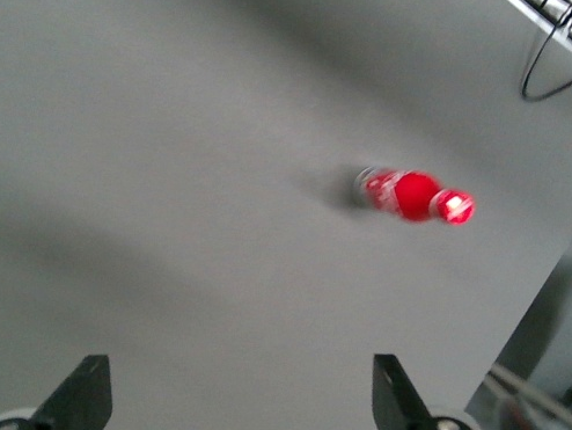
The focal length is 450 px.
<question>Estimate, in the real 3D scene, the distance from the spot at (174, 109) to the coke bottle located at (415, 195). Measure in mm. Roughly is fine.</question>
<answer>272</answer>
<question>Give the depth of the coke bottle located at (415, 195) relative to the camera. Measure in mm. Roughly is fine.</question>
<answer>418</answer>
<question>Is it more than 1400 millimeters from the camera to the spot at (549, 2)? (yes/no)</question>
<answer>no</answer>
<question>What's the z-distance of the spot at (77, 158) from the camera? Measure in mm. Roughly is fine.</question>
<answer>472</answer>
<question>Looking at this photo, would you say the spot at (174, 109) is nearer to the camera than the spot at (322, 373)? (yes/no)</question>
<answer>yes</answer>
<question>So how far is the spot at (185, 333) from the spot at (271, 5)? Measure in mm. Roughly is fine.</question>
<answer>392</answer>
